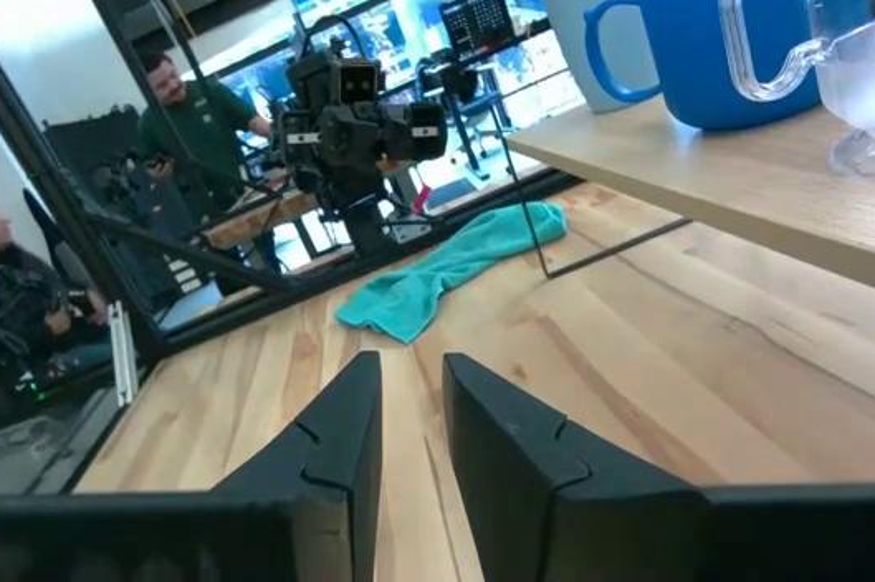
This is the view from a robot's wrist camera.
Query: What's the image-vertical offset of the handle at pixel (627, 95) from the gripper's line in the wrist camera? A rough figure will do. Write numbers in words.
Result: five centimetres up
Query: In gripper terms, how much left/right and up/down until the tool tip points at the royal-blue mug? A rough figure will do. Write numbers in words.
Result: fifteen centimetres to the right and five centimetres up
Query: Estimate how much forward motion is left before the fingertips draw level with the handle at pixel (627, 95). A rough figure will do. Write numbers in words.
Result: twenty-four centimetres
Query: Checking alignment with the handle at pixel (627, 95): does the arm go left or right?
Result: right
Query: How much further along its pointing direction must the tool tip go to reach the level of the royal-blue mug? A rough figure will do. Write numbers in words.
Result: eighteen centimetres
